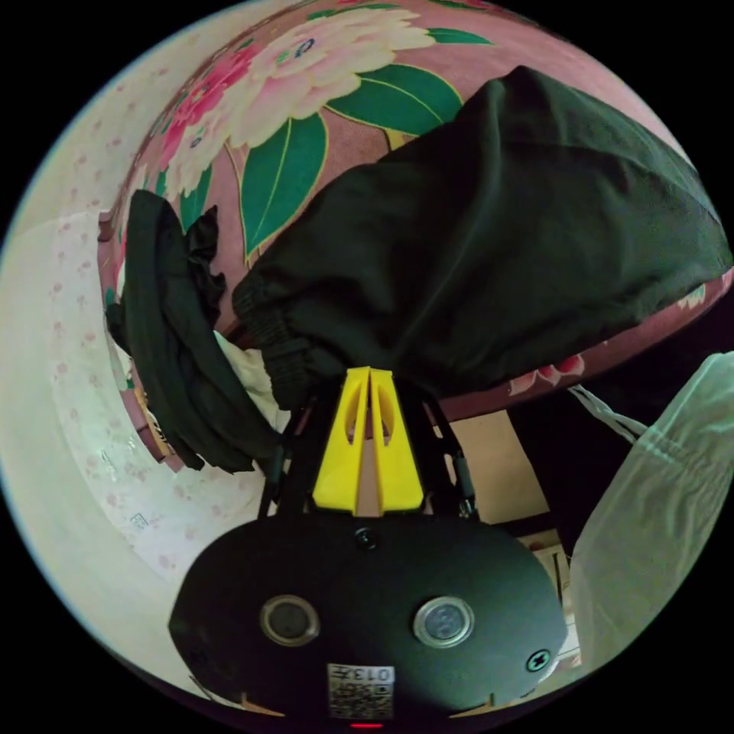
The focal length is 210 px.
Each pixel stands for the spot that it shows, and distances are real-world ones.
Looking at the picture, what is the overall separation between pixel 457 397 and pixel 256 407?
28.6cm

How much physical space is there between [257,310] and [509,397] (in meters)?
0.280

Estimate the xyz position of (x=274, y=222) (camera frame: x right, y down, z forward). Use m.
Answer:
(-0.128, -0.197, 0.224)

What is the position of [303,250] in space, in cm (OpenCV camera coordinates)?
(-5.7, -10.2, 15.7)

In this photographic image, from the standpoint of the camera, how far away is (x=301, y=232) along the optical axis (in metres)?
0.151

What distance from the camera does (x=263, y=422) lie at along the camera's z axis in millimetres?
312

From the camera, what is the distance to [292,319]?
0.189 m

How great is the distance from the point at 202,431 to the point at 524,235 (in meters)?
0.560

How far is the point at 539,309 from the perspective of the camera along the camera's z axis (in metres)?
0.153

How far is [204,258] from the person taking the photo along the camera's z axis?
0.261m

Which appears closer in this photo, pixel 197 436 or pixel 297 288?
pixel 297 288

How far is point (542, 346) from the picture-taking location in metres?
0.167

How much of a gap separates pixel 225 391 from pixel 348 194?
300 mm

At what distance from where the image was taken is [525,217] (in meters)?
0.129

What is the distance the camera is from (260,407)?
30.5cm

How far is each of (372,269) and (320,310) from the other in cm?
5.8

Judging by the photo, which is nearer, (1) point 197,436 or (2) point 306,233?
(2) point 306,233

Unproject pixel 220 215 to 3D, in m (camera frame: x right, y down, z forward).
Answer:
(-0.254, -0.265, 0.248)

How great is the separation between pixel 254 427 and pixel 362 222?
329 mm

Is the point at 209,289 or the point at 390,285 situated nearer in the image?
the point at 390,285

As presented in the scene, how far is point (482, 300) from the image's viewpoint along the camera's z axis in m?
0.171
